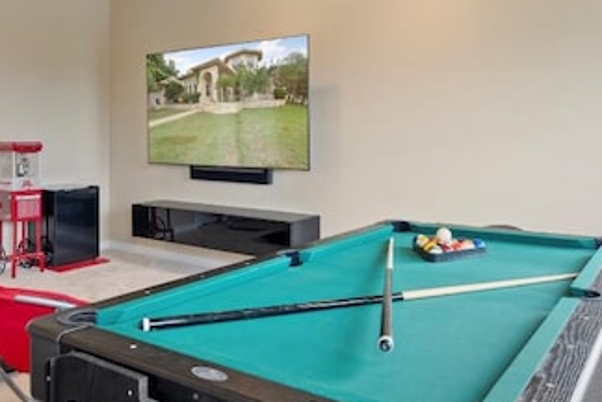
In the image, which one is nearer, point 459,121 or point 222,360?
point 222,360

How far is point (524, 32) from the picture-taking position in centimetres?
353

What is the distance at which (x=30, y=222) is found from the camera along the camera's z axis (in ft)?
17.0

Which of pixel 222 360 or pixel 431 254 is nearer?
pixel 222 360

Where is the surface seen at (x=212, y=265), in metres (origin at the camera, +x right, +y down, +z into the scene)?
(-0.80, 0.55, 5.18)

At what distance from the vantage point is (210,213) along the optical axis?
4684mm

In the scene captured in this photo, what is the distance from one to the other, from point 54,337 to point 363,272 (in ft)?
3.52

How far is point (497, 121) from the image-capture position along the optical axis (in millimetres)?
3701

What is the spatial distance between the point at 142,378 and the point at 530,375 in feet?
2.30

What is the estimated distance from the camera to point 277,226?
170 inches

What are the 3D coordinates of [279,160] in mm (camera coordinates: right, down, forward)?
(-177, -331, 4547)

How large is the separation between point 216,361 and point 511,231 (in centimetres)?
187

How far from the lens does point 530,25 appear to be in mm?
3503

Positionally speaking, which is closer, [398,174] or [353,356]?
[353,356]

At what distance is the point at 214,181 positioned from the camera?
199 inches

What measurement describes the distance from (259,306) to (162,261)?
4.01 meters

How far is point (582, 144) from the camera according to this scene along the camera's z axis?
345cm

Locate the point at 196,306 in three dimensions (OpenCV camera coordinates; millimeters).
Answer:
(-288, 277, 1587)

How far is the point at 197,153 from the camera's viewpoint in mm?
5048

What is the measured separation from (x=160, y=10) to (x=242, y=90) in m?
1.47

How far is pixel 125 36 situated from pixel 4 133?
153 centimetres

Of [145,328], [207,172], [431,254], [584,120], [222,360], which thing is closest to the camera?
[222,360]

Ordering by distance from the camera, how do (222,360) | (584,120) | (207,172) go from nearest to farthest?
(222,360) → (584,120) → (207,172)
